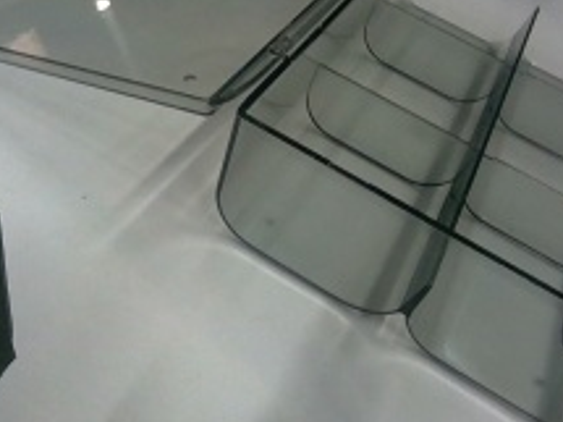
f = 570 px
Question: For this image, determine the depth of the point at 360,19. I need it in cm. Number only.
Answer: 26.0

Question: Could you work out the distance between the point at 360,19 and the point at 451,342? I need it in cm. Number only.
Answer: 16.1

Question: Estimate the depth separation of the point at 202,9 relative to the point at 77,108. I need it in cm. Number only.
Answer: 5.4

